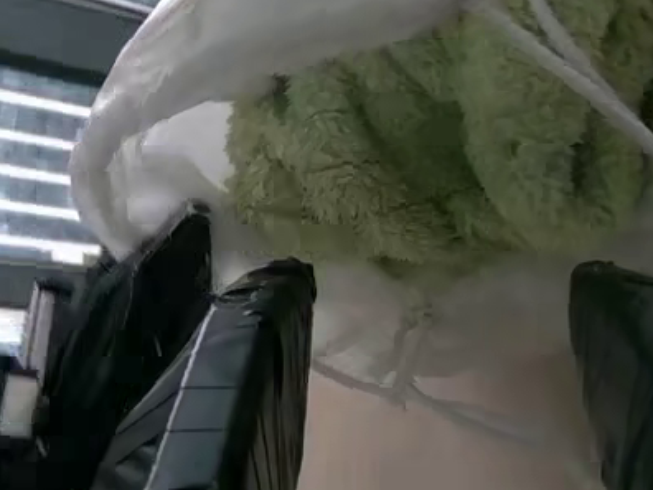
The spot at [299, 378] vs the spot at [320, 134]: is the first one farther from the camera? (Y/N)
N.
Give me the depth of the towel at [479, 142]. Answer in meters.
0.113 m.
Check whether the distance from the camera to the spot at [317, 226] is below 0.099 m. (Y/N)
N.
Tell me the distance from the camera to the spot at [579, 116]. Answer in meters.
0.100 m.
